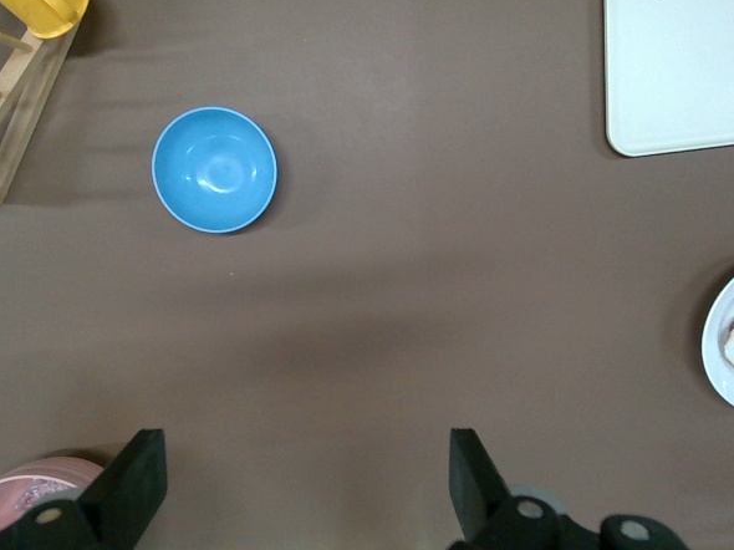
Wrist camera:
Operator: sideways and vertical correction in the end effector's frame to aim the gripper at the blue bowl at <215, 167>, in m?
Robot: 0.134 meters to the left; 0.131 meters up
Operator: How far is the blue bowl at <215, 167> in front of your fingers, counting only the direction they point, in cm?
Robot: 40.8 centimeters
